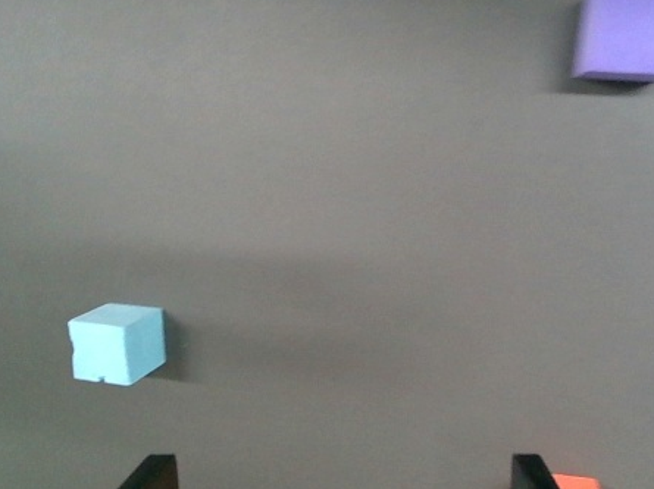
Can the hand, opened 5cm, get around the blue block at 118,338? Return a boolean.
false

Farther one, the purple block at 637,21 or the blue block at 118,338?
the blue block

